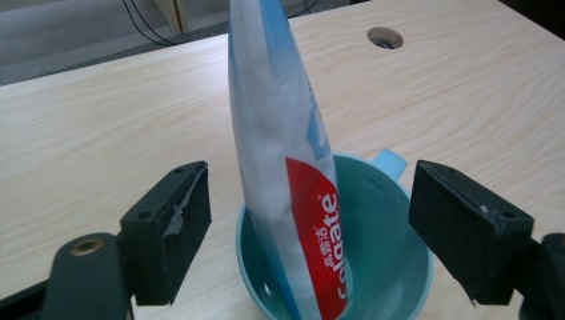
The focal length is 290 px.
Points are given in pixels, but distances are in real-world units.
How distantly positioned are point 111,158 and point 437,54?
1.306 feet

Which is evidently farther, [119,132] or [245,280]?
[119,132]

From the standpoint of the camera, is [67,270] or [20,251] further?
[20,251]

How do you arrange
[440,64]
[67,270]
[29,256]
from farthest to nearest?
[440,64] → [29,256] → [67,270]

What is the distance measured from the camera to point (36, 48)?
1226mm

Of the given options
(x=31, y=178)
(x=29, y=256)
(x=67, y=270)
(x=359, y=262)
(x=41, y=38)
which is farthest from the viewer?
(x=41, y=38)

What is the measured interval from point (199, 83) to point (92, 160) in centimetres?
12.8

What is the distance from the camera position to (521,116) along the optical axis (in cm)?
32.3

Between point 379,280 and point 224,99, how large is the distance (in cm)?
22.4

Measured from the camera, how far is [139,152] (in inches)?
10.19

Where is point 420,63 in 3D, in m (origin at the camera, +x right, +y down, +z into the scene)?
(0.173, -0.122, 0.362)

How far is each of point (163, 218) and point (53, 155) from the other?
0.825 feet

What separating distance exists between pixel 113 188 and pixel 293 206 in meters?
0.186

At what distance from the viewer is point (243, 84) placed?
0.323 feet

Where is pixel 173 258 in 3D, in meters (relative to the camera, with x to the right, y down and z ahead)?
(-0.027, 0.024, 0.072)

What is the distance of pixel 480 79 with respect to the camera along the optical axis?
35.4 cm

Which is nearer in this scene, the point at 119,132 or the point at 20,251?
the point at 20,251

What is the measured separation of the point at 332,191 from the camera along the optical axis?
0.439 ft

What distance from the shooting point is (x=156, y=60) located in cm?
32.5

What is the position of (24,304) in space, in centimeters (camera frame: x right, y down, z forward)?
(-5.2, 2.9, 5.8)

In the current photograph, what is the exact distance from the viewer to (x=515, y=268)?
0.066 metres

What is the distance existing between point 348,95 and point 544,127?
0.716 ft

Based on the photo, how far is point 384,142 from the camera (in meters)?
0.288
